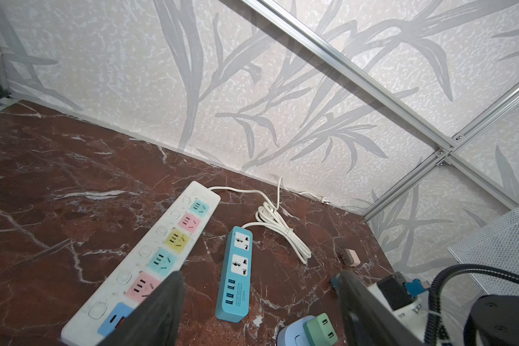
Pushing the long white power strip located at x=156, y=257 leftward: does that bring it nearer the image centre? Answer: no
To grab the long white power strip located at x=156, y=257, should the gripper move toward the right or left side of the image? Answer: left
